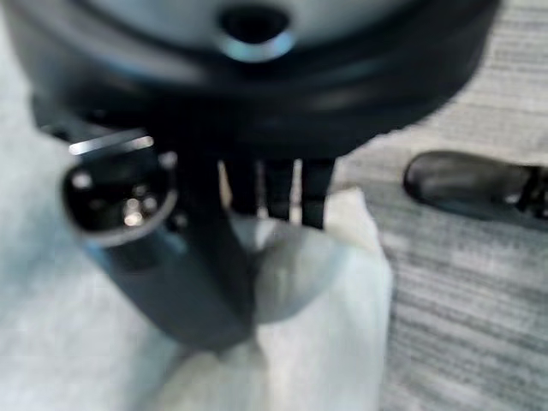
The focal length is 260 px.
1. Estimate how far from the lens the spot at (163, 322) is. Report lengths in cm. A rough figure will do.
7
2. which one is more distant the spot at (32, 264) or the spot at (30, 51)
spot at (32, 264)
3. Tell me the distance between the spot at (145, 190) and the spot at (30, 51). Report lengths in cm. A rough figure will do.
3
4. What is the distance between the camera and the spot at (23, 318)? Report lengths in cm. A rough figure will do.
6
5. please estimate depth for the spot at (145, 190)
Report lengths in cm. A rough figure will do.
5
